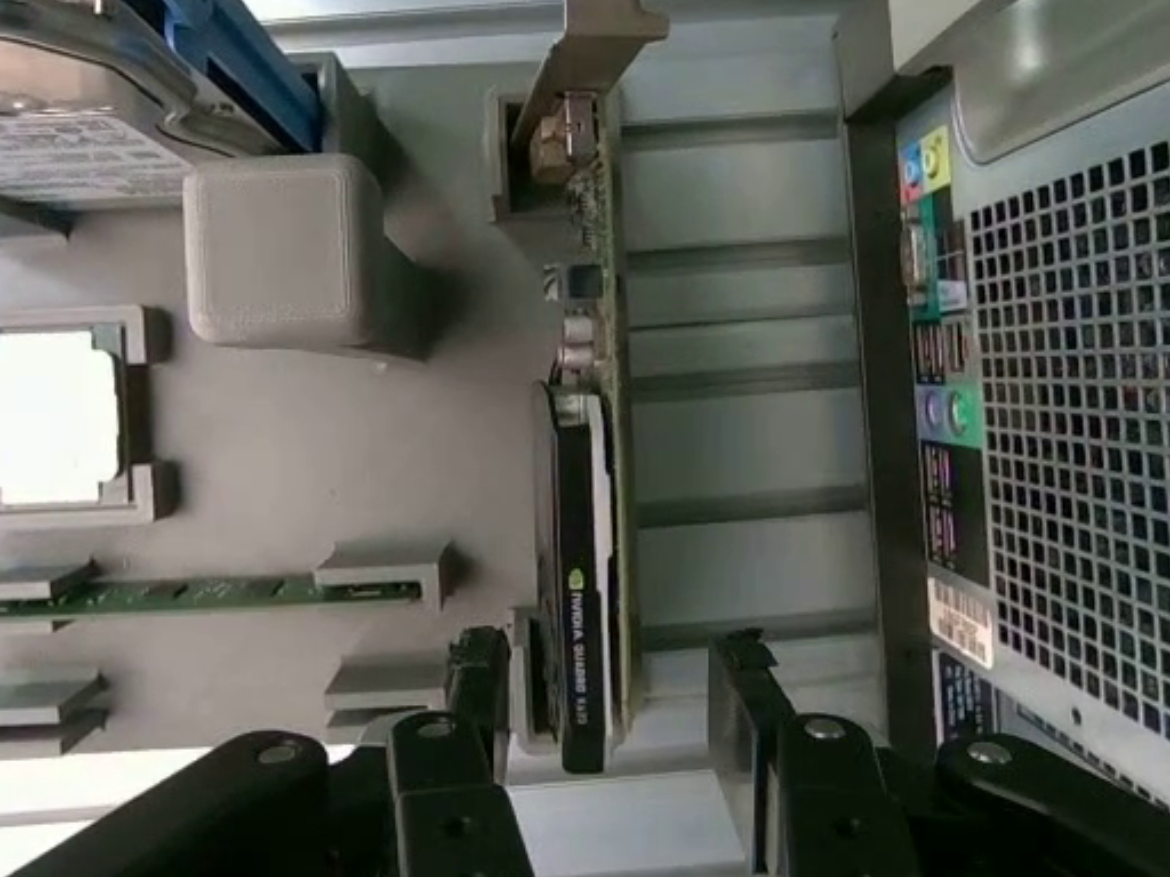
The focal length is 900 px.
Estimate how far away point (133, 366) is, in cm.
27.0
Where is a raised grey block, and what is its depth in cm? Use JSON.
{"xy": [277, 250], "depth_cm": 13.6}
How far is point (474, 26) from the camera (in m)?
0.284
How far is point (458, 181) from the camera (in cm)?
27.8
